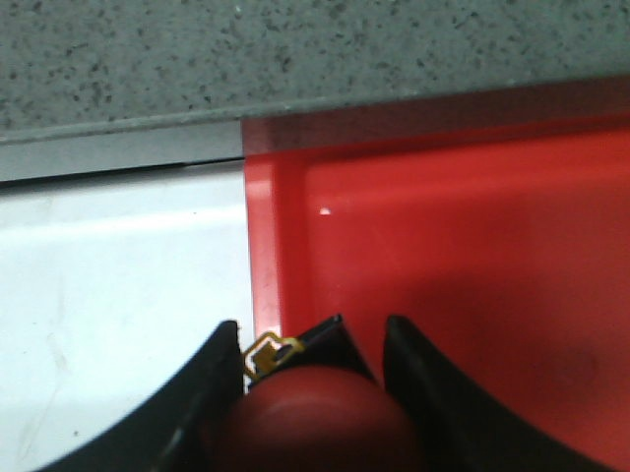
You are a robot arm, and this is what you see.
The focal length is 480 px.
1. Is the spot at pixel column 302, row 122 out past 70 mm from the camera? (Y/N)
Y
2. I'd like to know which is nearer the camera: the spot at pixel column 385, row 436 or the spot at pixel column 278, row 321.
the spot at pixel column 385, row 436
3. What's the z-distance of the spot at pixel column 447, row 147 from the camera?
236 mm
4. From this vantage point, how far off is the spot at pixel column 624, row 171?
229 mm
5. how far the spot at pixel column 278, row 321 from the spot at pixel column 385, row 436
121 mm
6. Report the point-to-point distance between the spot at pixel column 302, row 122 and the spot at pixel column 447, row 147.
105 mm
